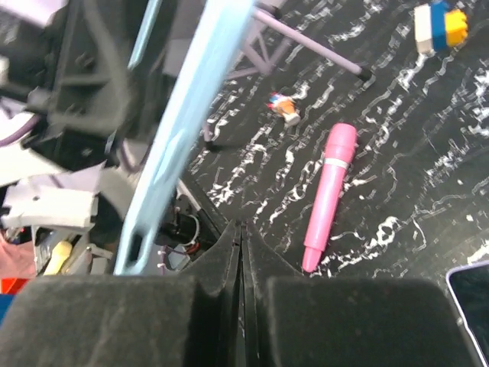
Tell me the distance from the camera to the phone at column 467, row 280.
Roughly 0.344 m.
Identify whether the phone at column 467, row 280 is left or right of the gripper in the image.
Right.
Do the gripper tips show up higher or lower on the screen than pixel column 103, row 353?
Higher.
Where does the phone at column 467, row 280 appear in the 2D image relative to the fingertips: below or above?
Below.
